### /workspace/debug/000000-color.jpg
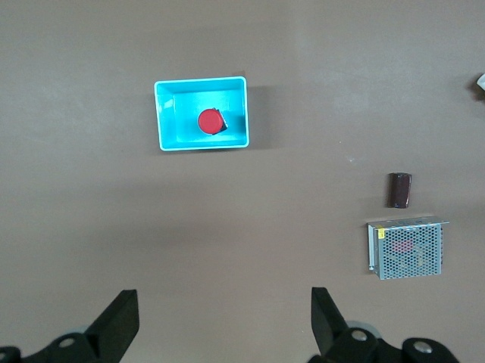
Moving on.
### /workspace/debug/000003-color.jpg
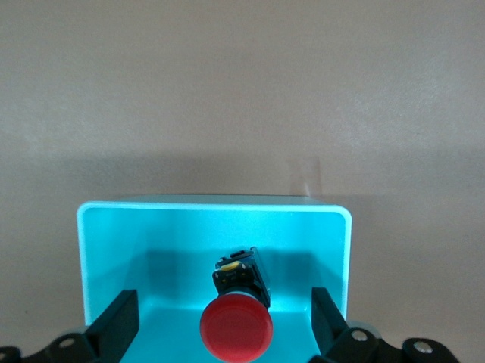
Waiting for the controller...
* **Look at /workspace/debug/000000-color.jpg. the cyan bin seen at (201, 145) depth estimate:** 492 mm
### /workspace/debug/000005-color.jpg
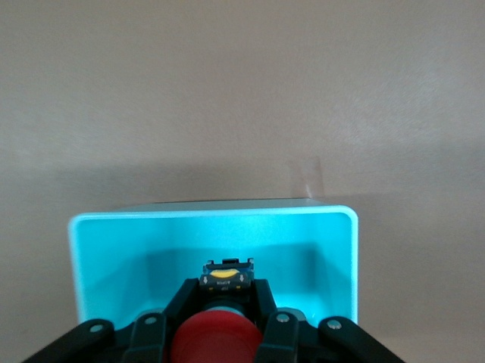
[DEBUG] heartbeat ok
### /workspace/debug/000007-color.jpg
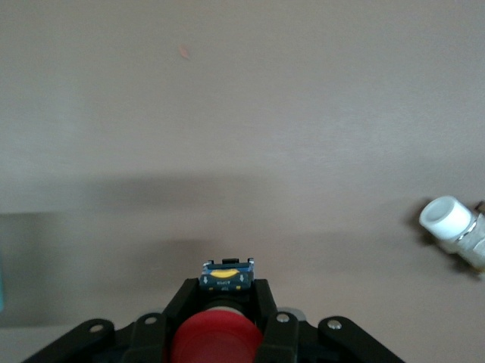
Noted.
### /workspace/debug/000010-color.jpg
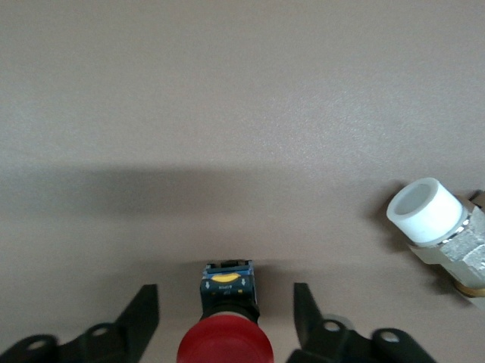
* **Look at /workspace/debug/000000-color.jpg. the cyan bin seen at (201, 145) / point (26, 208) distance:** 386 mm
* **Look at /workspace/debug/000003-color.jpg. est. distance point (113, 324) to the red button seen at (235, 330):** 58 mm
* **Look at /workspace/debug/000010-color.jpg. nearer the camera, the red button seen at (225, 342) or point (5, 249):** the red button seen at (225, 342)
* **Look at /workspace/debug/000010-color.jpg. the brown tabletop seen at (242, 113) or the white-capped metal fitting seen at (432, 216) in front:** the white-capped metal fitting
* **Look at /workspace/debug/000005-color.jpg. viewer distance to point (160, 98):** 207 mm
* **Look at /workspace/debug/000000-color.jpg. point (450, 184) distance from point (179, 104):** 515 mm
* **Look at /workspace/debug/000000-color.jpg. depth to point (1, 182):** 568 mm
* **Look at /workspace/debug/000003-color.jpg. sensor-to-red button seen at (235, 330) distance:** 147 mm
